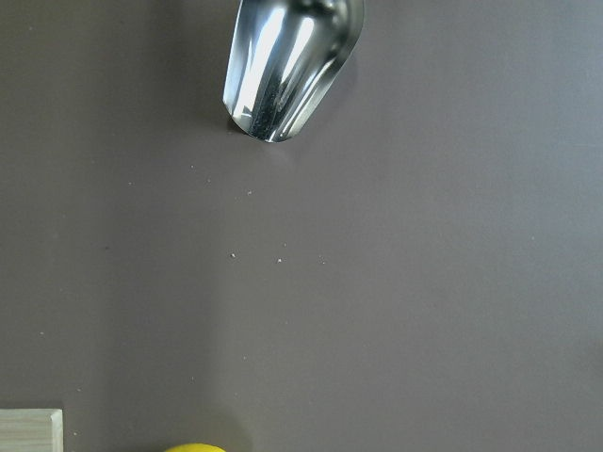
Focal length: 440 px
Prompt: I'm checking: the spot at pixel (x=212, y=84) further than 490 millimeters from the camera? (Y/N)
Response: N

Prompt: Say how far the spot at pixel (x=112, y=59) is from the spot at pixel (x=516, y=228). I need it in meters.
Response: 0.374 meters

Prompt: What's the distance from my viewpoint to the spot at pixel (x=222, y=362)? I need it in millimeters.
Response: 367 millimeters

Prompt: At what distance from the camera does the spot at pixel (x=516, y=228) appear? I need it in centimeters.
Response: 37.3 centimeters

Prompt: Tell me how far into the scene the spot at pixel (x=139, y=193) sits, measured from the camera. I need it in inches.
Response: 14.5 inches

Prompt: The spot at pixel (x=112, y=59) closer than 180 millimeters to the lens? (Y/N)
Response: N

